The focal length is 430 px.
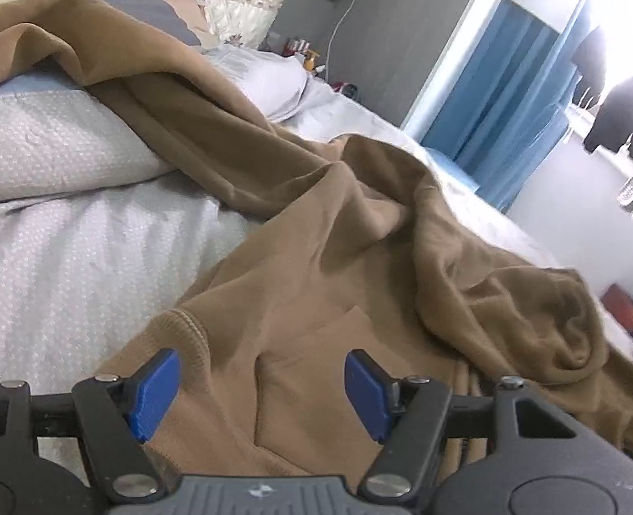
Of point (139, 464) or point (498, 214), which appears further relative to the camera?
point (498, 214)

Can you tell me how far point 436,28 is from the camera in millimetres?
1446

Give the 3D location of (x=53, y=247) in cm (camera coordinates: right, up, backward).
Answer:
(-19.5, 0.8, -28.2)

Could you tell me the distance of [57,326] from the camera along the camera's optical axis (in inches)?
9.19

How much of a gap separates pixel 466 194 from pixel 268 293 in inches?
31.31

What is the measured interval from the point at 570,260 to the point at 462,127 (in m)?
1.002

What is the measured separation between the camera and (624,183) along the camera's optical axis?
1965 mm

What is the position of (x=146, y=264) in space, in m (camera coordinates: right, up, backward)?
(-0.133, -0.006, -0.323)

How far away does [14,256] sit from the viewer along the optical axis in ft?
0.825

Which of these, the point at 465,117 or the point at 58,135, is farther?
the point at 465,117

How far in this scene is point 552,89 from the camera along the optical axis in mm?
1930

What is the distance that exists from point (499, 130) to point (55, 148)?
2.281 metres

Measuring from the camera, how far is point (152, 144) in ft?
1.299

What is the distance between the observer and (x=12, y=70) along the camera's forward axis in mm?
271

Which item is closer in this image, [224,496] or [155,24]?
[224,496]

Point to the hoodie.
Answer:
(321, 266)

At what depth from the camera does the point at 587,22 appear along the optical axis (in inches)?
67.13

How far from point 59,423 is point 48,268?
0.740 feet
